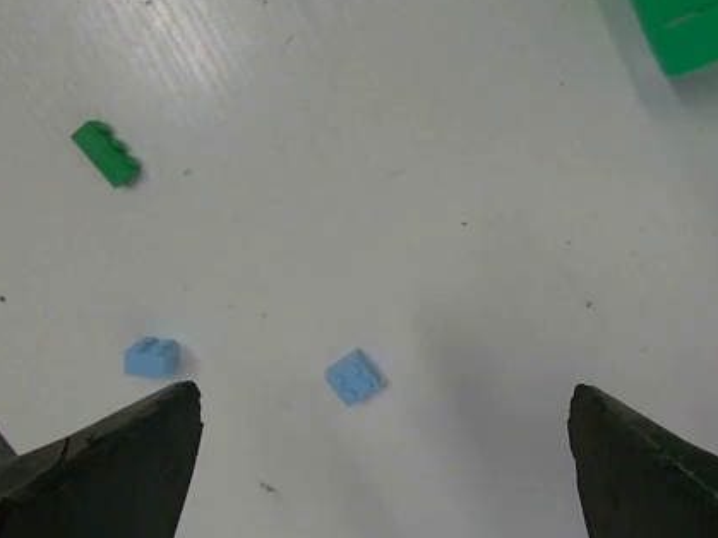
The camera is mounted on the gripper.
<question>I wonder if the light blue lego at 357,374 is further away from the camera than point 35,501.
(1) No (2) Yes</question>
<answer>2</answer>
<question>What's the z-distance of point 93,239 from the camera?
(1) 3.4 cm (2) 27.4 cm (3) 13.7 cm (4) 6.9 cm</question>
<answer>2</answer>
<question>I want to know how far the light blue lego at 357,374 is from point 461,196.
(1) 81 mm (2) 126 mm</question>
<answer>1</answer>
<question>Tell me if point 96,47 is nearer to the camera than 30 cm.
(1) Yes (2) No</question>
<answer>1</answer>
